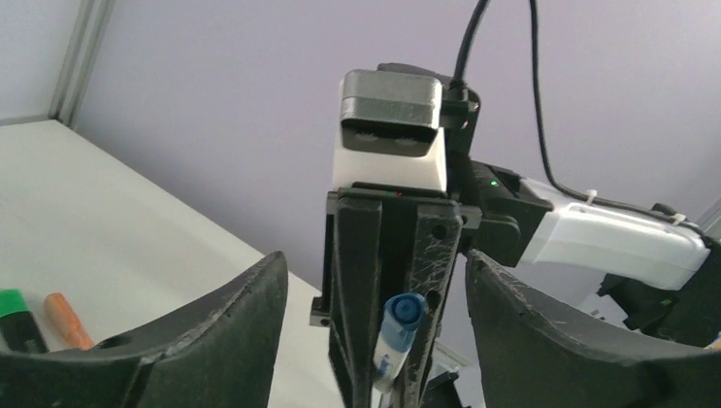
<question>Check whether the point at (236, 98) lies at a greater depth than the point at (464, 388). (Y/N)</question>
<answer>Y</answer>
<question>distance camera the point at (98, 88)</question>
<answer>763 millimetres</answer>
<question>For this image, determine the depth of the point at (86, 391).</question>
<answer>50 millimetres</answer>
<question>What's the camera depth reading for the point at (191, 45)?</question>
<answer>712 millimetres</answer>
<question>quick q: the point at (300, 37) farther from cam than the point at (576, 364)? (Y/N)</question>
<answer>Y</answer>
